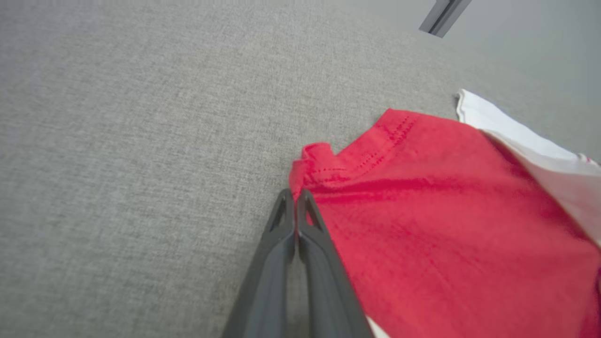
The point at (x=399, y=185) has a depth from the camera of 11.7 cm.
The point at (x=68, y=36) and the point at (x=402, y=116) sit about 20.7 cm from each other.
The point at (x=68, y=36) sits deeper in the scene than the point at (x=119, y=215), by 4.1 cm.
